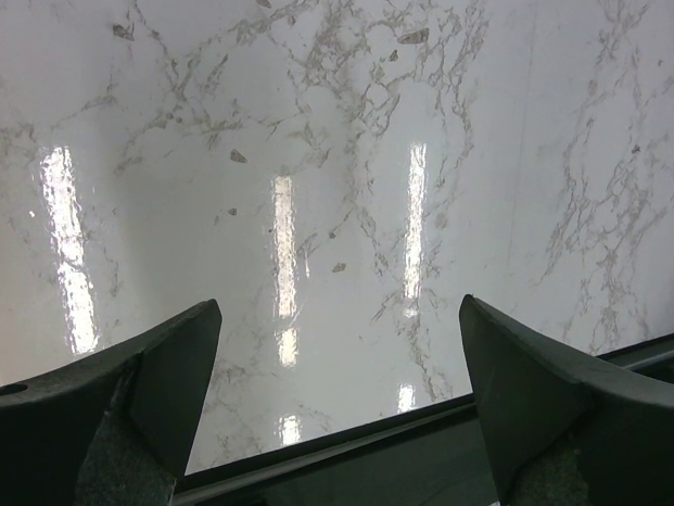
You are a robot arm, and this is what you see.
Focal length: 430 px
**In this image, which is closer: the point at column 320, row 88 or the point at column 479, row 264?**
The point at column 320, row 88.

**How far from the camera would you say the point at column 498, row 432 is?**
Estimated at 11.2 centimetres.

**depth from camera for the point at column 265, row 327**
The camera is 29.4 centimetres from the point at column 265, row 327.

**How far do you reckon the point at column 646, row 358 is from the point at column 479, row 264?**
It comes to 32.2 centimetres.

